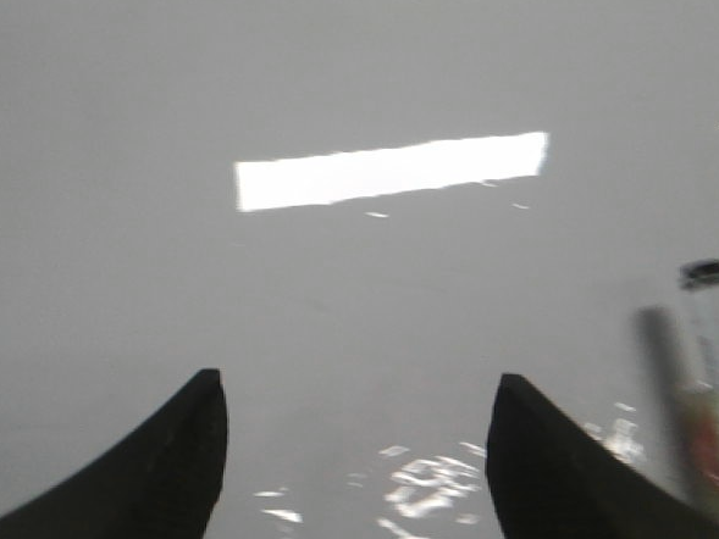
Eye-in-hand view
The estimated depth of pixel (x=530, y=259) from the camera is 23.9 centimeters.
Of the two, pixel (x=691, y=531) and pixel (x=307, y=139), the farther is pixel (x=307, y=139).
Pixel (x=482, y=406) appears at a camera distance of 22.2 centimeters.
The nearer to the camera, of pixel (x=211, y=405) and pixel (x=480, y=124), is pixel (x=211, y=405).
